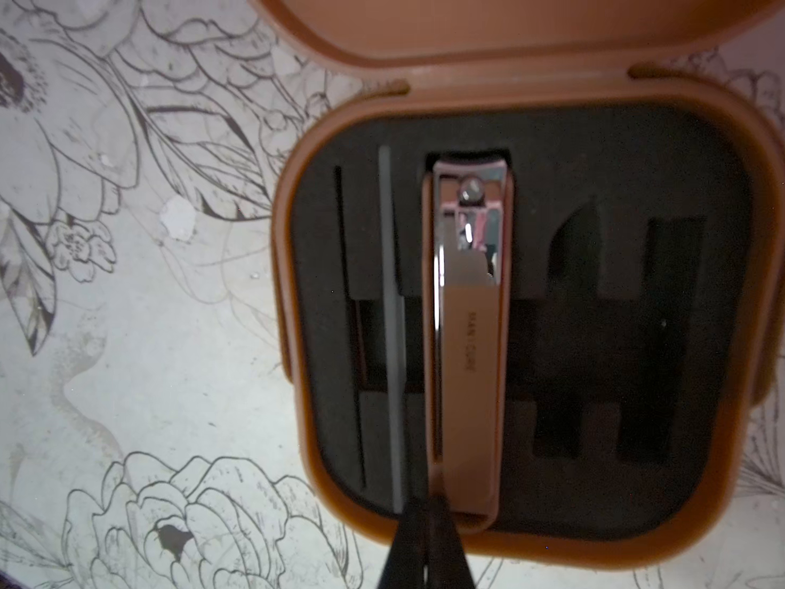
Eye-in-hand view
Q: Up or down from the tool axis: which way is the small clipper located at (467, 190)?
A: In the gripper's frame, pointing straight at the small clipper located at (467, 190) requires the gripper to move up.
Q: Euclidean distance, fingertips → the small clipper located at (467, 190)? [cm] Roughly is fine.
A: The fingertips are 8cm from the small clipper located at (467, 190).
